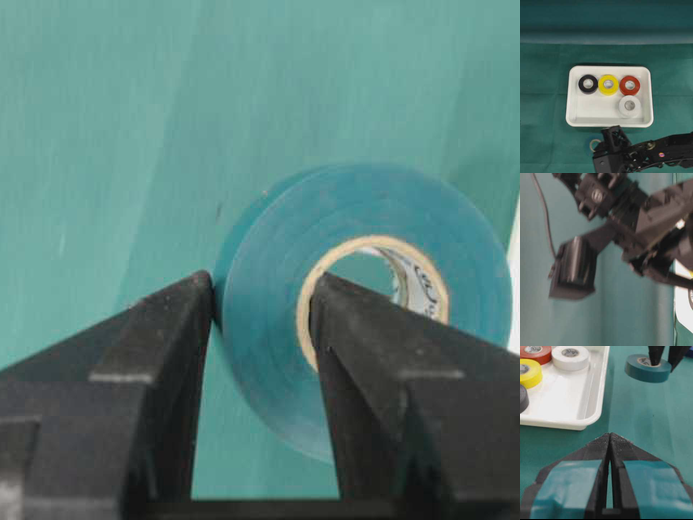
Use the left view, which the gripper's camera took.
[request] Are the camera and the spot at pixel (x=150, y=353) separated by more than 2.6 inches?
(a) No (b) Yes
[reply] b
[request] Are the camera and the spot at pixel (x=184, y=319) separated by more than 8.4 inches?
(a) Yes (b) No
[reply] b
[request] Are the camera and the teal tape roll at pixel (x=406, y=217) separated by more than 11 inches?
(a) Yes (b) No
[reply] b
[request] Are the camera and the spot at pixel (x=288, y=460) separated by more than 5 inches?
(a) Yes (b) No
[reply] a
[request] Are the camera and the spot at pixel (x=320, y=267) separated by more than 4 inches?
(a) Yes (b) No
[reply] a
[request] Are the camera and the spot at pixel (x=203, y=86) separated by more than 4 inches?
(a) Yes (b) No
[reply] a
